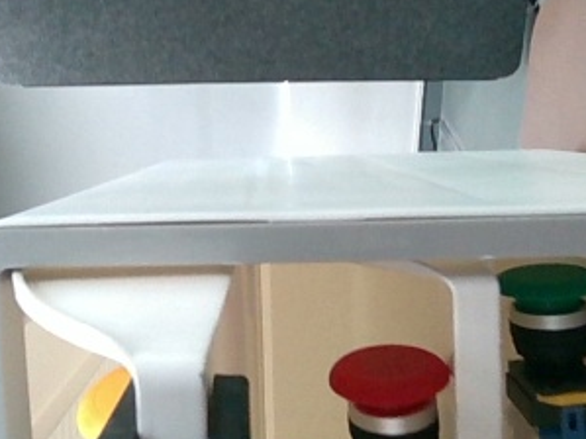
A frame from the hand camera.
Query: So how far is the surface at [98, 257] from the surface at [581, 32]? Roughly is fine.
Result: 43 cm
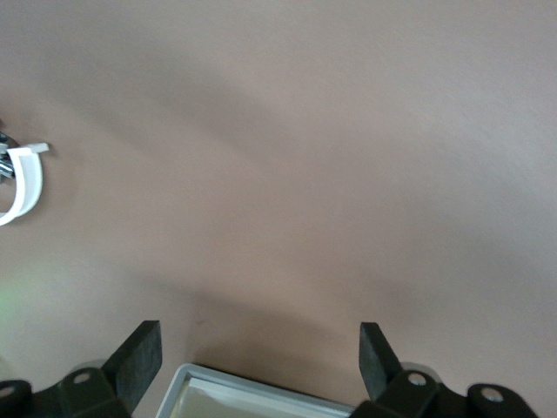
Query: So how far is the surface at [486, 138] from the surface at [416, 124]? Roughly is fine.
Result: 6 cm
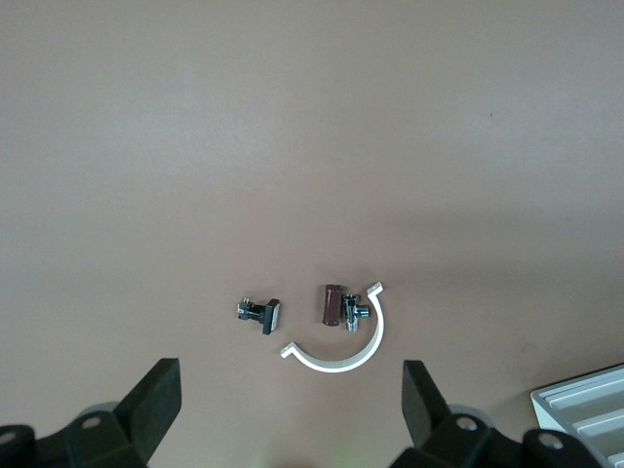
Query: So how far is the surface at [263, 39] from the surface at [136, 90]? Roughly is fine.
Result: 21 cm
